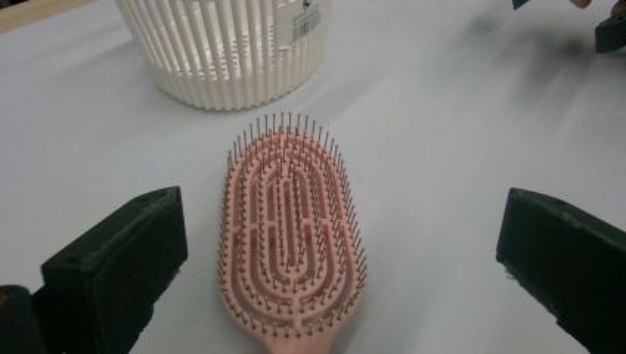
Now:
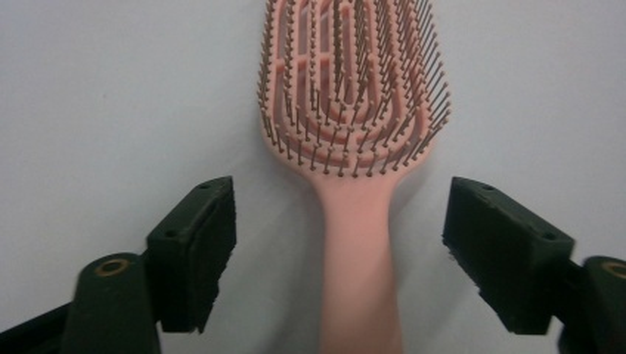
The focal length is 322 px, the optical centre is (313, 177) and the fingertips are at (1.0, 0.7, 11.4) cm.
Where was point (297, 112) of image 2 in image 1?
[250, 277]
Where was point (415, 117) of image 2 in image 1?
[346, 272]
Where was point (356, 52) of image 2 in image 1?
[296, 219]
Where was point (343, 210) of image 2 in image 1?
out of view
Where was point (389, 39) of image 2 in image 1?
[321, 204]
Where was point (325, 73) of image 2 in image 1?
[272, 239]
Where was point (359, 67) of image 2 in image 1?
[299, 232]
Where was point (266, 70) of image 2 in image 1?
[224, 237]
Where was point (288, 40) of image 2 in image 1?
[241, 210]
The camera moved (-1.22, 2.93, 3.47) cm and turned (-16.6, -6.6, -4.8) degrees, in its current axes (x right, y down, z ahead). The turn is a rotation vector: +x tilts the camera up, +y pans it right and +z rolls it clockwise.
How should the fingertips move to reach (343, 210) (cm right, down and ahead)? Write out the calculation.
In image 1: out of view, so can't triangulate
Depth by eye ≈ 10.5 cm
Right of the camera = (x - centre x) * depth / focal length = (343 - 313) * 10.5 / 322 = 1.0 cm
Down from the camera = (y - centre y) * depth / focal length = (210 - 177) * 10.5 / 322 = 1.1 cm
From the fingertips = (right, down, depth) - fingertips = (1.0, 1.1, 10.5) - (1.0, 0.7, 11.4) = (0.0, 0.4, -0.9) cm
Would closing now pinch that exact spot? yes
